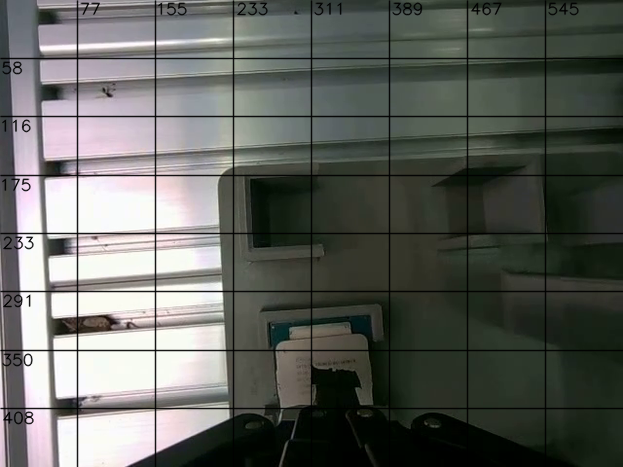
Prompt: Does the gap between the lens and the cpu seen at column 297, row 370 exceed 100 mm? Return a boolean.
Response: True

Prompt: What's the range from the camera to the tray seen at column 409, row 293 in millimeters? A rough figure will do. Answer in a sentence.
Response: Along the camera's viewing axis, the tray seen at column 409, row 293 is 193 mm out.

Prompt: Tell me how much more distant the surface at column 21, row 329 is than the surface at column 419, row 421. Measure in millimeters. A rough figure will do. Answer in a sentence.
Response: The depth gap between the surface at column 419, row 421 and the farther surface at column 21, row 329 is 76 mm.

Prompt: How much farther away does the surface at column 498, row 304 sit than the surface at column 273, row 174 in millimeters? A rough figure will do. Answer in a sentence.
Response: The surface at column 498, row 304 is more remote from the camera than the surface at column 273, row 174 by 40 mm.

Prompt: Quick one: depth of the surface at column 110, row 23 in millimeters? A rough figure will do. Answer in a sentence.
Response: The camera sees the surface at column 110, row 23 at a depth of 198 mm.

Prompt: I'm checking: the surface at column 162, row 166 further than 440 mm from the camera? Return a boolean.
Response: False

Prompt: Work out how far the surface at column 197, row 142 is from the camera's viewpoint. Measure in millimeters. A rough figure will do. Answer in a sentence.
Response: Looking through the camera, the surface at column 197, row 142 is about 197 mm away.

